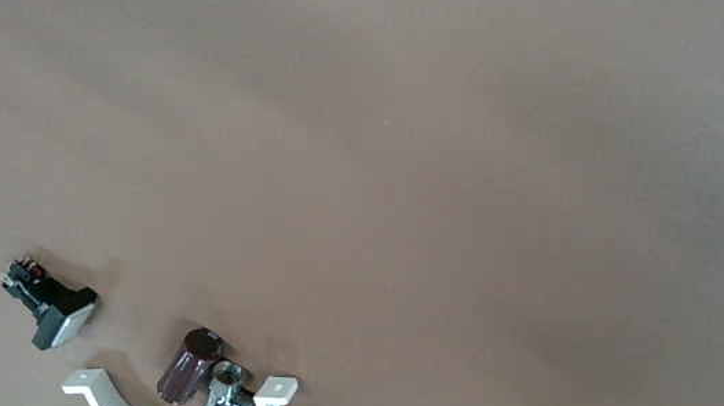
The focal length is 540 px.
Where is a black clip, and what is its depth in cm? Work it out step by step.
Position in the image: (48, 306)
Opposite edges: (2, 288), (81, 327)
Size in pixels = sqrt((81 - 2)^2 + (327 - 288)^2) = 88 px
Actual size: about 6.4 cm
Distance from the camera = focal length * actual size / size in pixels = 540 * 6.4 / 88 = 39.3 cm
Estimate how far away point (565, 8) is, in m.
0.260
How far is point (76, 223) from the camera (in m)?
0.376
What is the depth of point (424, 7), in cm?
27.1
